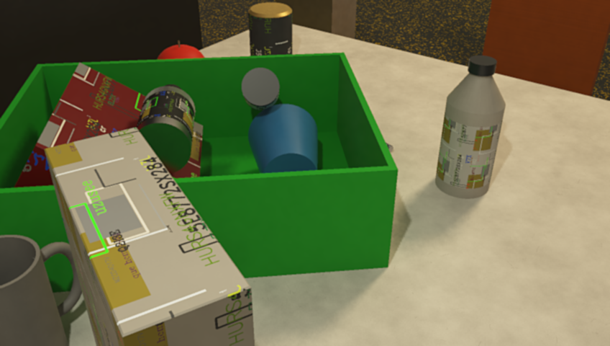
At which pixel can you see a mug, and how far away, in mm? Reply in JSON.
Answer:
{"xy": [32, 293], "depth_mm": 461}

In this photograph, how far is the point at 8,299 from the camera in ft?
1.465

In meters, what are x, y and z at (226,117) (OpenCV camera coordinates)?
(-0.109, -0.078, 0.834)

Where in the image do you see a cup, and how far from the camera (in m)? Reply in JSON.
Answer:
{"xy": [284, 140], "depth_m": 0.684}

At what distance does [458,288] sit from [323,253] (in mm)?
139

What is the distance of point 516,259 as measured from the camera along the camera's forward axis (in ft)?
2.085

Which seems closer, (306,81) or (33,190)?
(33,190)

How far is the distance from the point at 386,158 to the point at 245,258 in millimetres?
170

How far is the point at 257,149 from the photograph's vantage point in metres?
0.709

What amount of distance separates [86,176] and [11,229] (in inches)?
9.85

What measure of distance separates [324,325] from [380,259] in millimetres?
100

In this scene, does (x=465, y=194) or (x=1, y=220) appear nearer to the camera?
(x=1, y=220)

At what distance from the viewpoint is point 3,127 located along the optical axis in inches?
24.89

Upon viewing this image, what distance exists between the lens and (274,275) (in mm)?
612

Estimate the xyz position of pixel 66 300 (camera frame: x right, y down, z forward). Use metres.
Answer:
(-0.214, 0.115, 0.537)

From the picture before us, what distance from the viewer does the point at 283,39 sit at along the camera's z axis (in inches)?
39.60

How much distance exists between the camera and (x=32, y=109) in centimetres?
72.0

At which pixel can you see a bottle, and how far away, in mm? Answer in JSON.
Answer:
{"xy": [260, 89], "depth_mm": 700}

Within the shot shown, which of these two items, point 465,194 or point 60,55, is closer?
point 465,194

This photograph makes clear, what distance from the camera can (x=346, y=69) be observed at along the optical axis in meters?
0.760
